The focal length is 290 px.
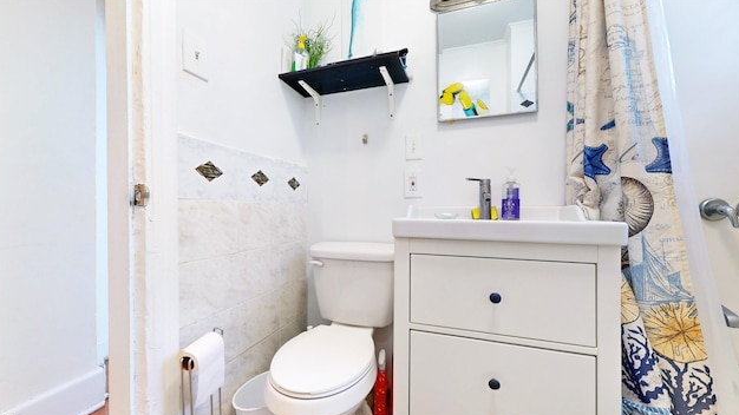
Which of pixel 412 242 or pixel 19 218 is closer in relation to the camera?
pixel 412 242

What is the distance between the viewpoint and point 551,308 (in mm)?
801

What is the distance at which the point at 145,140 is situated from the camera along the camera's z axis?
2.47 ft

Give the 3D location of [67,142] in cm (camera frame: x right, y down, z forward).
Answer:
(-136, -30, 128)

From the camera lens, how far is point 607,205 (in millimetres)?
1017

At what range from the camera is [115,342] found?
0.76 m

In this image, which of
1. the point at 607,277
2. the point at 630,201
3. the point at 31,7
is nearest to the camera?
the point at 607,277

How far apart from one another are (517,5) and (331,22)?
2.81ft

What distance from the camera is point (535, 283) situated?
82 centimetres

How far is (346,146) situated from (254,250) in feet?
2.19

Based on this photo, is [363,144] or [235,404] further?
[363,144]

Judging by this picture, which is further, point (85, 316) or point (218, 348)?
point (85, 316)

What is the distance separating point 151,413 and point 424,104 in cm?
144

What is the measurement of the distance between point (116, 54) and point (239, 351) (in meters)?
0.99

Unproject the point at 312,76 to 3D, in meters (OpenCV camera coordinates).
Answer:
(-0.26, -0.59, 1.28)

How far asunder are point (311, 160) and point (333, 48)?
0.58 metres

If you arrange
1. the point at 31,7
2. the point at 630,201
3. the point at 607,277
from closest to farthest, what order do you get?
the point at 607,277 < the point at 630,201 < the point at 31,7

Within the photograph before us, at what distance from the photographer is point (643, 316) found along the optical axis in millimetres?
895

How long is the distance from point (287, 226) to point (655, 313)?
4.46 ft

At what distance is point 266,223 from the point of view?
1179mm

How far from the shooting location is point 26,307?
114 cm

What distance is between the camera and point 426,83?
132 cm

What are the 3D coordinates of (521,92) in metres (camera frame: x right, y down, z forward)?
(0.63, -0.48, 1.20)
